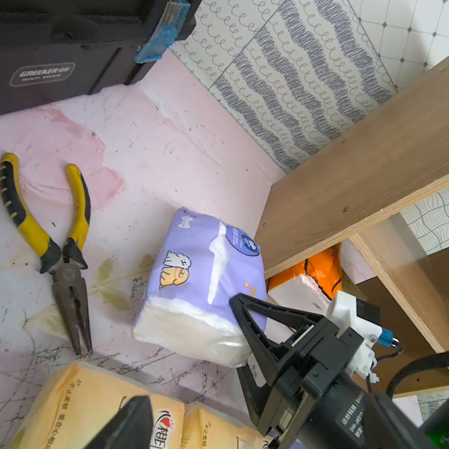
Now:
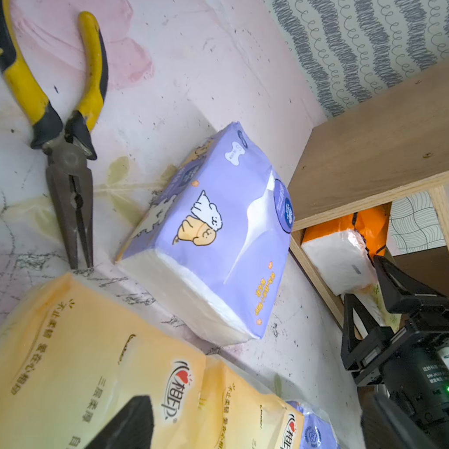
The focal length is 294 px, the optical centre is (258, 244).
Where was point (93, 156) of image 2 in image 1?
[85, 267]
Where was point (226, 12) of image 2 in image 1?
[181, 116]
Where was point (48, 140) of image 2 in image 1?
[52, 265]
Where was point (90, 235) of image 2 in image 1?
[88, 326]
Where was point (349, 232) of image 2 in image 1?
[302, 276]
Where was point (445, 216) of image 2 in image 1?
[367, 254]
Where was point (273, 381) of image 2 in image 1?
hidden
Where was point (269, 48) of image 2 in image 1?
[222, 132]
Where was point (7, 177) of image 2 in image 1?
[25, 298]
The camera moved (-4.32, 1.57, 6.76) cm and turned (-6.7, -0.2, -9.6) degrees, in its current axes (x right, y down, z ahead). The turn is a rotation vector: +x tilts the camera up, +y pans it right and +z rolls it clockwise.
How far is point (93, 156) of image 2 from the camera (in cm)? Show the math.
In image 1: (85, 267)
Lens distortion: small, but non-square pixels can throw off triangulation
Depth ≈ 18.7 cm
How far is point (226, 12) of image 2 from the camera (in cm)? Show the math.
In image 1: (181, 116)
Lens distortion: small, but non-square pixels can throw off triangulation
Depth ≈ 37.1 cm
